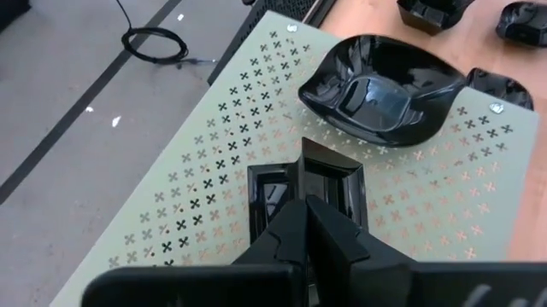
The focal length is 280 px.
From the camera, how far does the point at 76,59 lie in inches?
59.49

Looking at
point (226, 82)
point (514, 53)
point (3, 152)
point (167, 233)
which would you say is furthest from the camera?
point (3, 152)

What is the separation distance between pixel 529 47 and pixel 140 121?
1407 millimetres

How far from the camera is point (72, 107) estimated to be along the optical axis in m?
1.403

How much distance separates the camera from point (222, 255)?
0.173 meters

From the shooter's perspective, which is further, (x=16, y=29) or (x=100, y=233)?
(x=16, y=29)

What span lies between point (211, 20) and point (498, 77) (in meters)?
1.525

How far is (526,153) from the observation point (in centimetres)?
18.8

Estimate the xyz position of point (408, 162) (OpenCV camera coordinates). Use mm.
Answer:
(91, 4, 190)

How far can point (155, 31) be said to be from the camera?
1.287 metres

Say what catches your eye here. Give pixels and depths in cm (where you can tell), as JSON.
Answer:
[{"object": "green stand", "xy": [214, 192], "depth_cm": 18.7}, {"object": "leaf dish", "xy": [376, 89], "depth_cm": 18.5}, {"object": "square plate", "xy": [305, 182]}]

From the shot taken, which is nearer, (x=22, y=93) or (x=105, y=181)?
(x=105, y=181)

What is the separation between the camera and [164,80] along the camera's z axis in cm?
143.1

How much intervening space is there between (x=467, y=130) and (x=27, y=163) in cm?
172.1

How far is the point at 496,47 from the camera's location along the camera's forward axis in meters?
0.403

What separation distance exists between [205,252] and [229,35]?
1541 millimetres

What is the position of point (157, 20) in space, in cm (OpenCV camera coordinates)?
(-67.9, -78.1, 157.8)

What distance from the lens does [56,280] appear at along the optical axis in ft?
3.655
